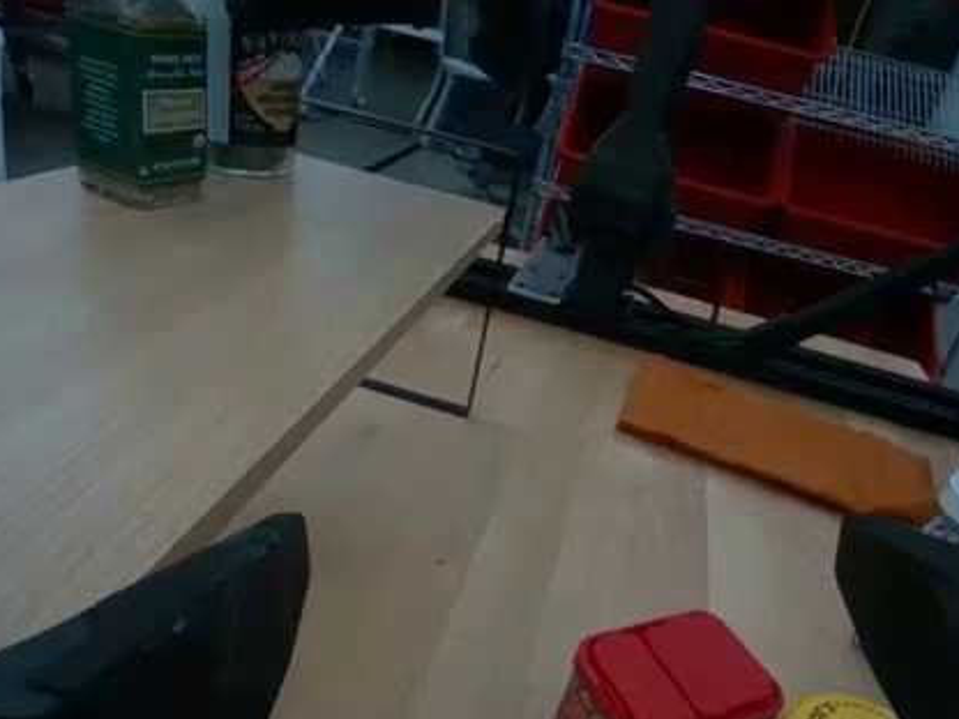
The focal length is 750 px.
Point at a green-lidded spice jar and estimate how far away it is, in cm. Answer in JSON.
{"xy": [139, 49], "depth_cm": 30.4}
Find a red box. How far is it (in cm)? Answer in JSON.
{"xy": [671, 704], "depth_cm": 23.9}
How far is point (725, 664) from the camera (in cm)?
25.7
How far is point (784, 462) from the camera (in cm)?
55.1
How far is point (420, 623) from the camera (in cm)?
35.6
